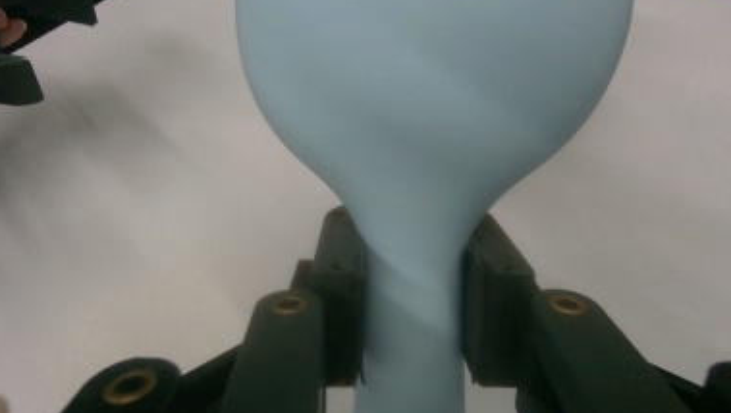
- viewer distance to the surface at (388,394) (centimetres): 8
- 3D dist the surface at (473,172) to the surface at (386,404) (centimetres): 5
- range the surface at (270,249) to the surface at (20,350) (centimetres): 14
- true distance the surface at (546,78) to the surface at (328,163) (centimetres): 4
- the surface at (328,163) depth value (centimetres): 8
- the surface at (20,350) depth estimate (centimetres): 22
- the surface at (546,78) depth value (centimetres): 7
